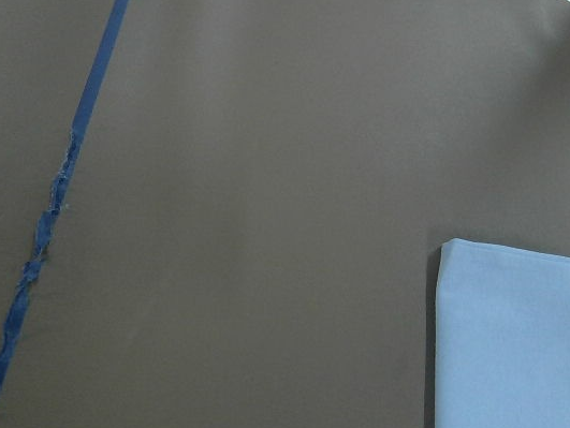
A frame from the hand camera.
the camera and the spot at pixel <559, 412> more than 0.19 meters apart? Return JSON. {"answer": true}
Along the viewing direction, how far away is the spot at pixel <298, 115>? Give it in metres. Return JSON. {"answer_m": 0.349}
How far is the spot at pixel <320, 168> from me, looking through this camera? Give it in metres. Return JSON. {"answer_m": 0.337}
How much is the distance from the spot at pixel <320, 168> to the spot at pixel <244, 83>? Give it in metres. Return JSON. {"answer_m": 0.083}
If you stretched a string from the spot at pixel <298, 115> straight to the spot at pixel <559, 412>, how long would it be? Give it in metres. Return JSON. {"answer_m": 0.248}
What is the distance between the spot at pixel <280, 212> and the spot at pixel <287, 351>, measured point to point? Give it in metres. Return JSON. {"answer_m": 0.086}
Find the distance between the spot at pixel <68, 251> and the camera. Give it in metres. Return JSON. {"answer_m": 0.297}
